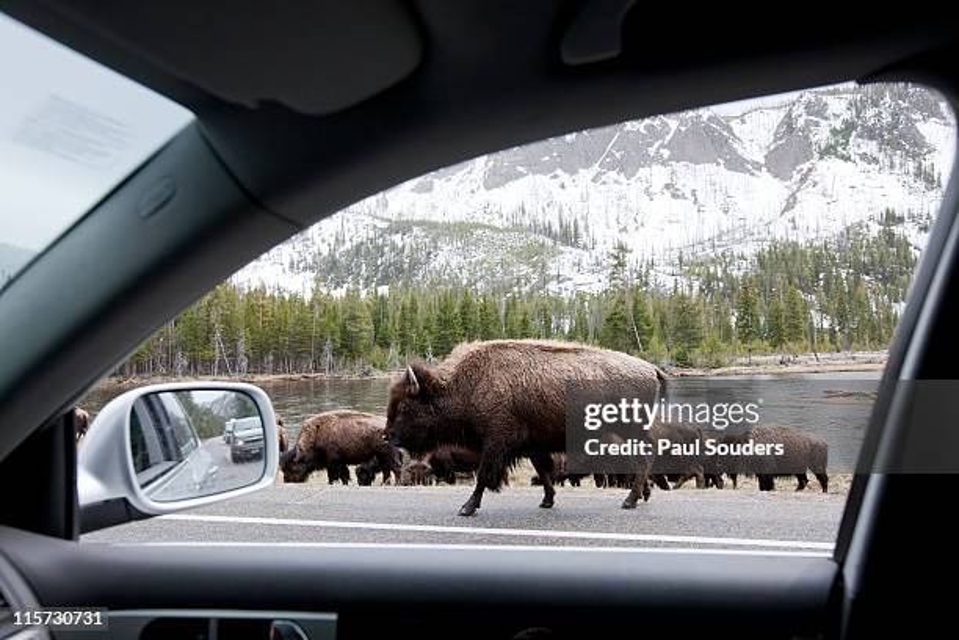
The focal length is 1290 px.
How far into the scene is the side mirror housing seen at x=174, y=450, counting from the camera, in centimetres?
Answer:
151
